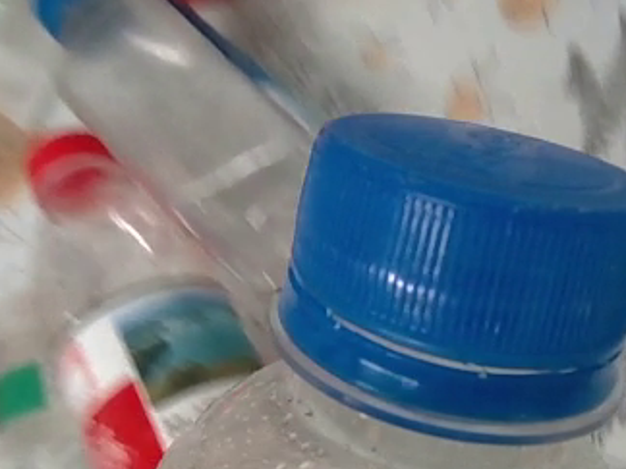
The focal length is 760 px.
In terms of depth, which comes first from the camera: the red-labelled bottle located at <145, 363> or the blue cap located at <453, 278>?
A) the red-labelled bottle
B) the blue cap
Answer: B) the blue cap
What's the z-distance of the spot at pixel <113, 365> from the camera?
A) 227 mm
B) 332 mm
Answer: A) 227 mm
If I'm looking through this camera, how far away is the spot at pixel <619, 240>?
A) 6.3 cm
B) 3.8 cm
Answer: A) 6.3 cm
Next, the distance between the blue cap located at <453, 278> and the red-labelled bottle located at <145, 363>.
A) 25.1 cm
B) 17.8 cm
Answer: B) 17.8 cm
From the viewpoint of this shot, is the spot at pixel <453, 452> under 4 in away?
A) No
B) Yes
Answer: B) Yes
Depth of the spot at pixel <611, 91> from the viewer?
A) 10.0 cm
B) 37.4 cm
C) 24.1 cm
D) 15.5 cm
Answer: C) 24.1 cm
